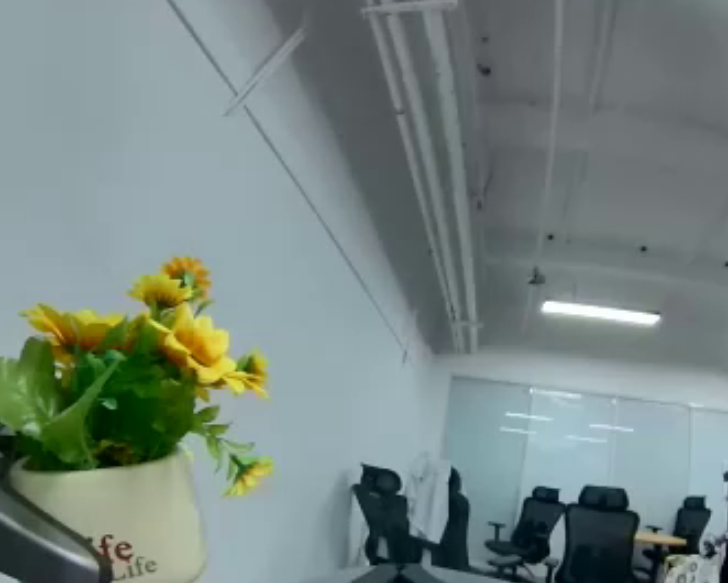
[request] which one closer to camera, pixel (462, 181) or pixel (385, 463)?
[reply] pixel (462, 181)
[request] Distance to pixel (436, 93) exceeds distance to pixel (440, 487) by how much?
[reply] 0.28 m
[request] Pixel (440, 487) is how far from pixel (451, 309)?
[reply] 2.28 m
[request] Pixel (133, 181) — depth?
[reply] 0.87 m
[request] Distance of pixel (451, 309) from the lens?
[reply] 3.51 m
